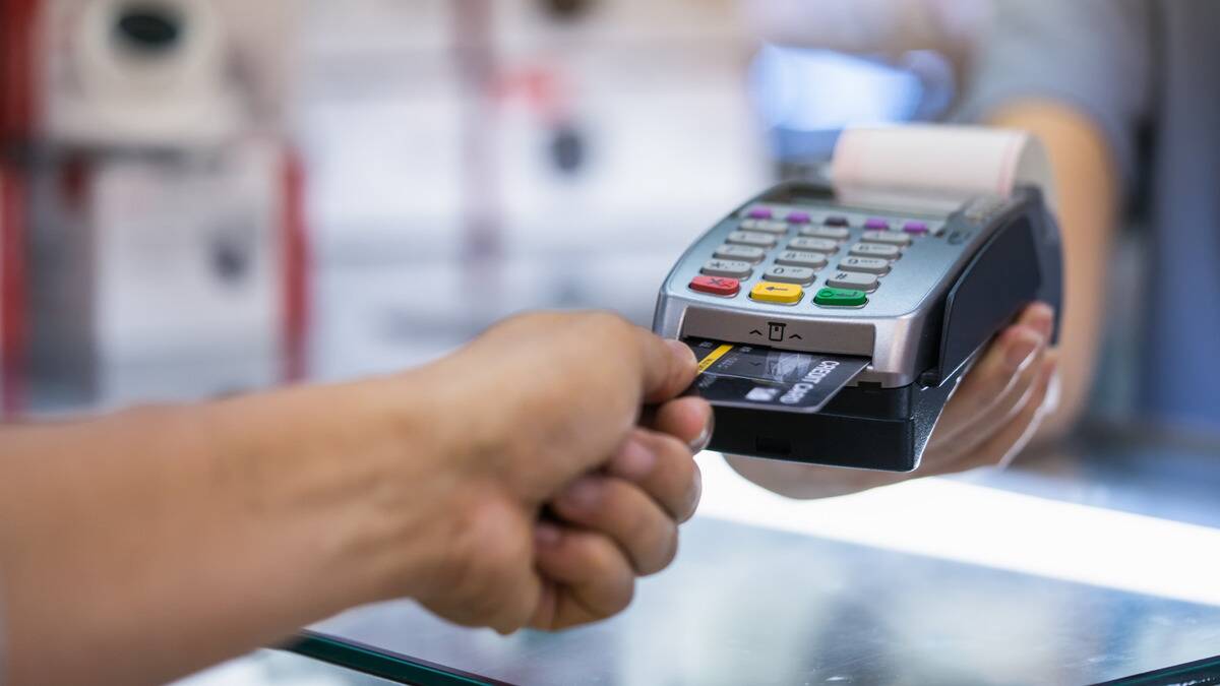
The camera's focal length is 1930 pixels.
- the white receipt paper roll at pixel (935,164) actual length: 8.0 cm.
- the card payment terminal at pixel (852,317) width (real): 9.3 cm.
- farther from lens, the white receipt paper roll at pixel (935,164) or the card payment terminal at pixel (852,317): The white receipt paper roll.
